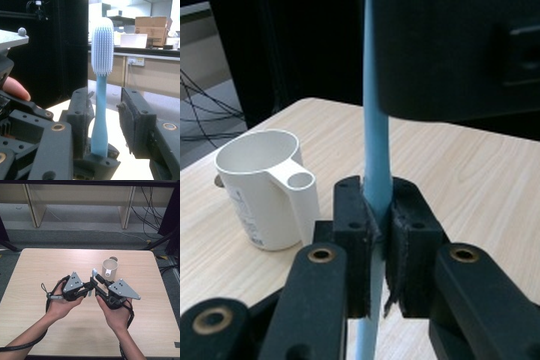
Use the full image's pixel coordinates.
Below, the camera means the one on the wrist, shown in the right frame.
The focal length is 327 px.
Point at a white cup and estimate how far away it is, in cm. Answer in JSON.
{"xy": [261, 191], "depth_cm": 26.6}
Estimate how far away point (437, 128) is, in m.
0.472
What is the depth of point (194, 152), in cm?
170.9
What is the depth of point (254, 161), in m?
0.324
